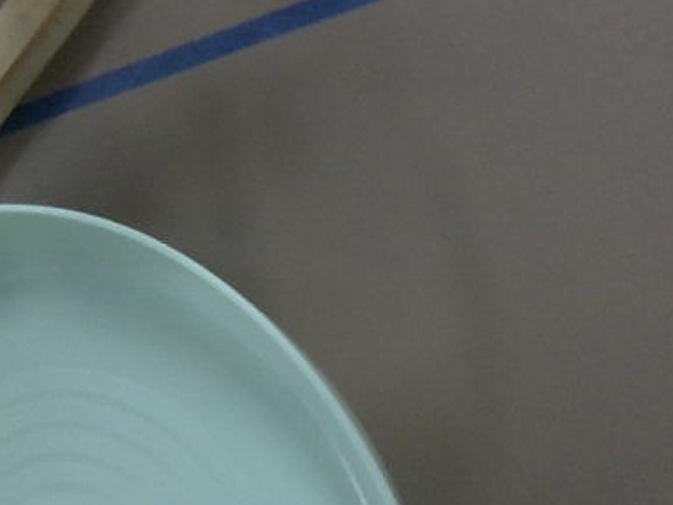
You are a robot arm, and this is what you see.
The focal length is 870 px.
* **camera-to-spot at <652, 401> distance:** 0.248 m
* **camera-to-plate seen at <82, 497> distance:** 0.194 m
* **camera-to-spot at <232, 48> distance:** 0.310 m
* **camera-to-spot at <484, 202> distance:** 0.272 m
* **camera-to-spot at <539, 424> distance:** 0.259 m
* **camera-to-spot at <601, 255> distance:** 0.257 m
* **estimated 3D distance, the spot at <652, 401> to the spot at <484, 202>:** 0.080 m
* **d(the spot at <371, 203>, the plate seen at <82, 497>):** 0.132 m
